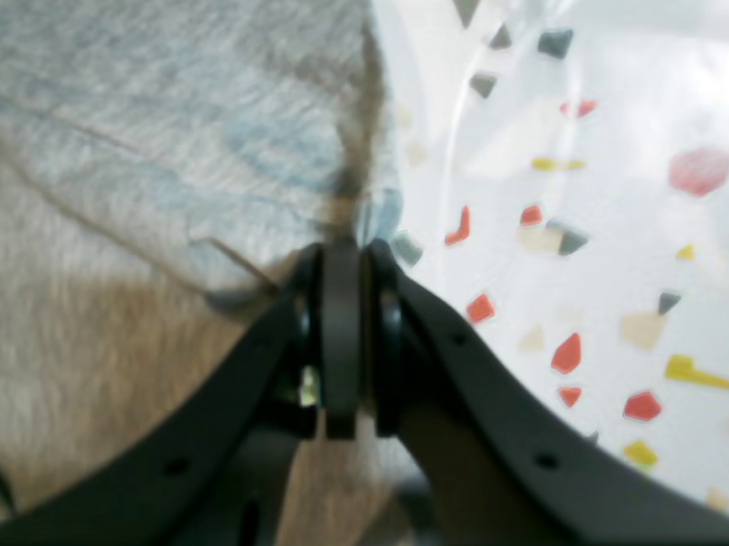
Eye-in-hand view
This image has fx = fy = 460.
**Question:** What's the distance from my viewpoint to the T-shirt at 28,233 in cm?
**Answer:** 12.4 cm.

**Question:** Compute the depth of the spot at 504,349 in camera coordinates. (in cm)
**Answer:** 11.8 cm.

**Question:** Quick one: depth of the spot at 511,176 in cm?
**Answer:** 11.2 cm.

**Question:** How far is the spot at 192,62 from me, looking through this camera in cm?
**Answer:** 11.6 cm.

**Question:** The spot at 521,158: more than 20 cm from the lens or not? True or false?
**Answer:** False.

